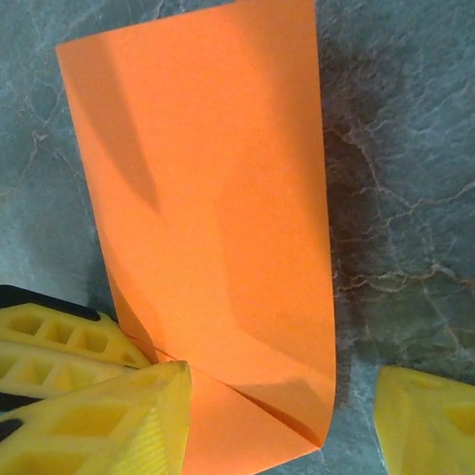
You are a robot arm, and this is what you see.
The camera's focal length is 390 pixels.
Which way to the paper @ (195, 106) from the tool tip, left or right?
left
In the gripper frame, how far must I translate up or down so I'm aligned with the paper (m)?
up: 0.059
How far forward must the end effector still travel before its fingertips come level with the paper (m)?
0.032
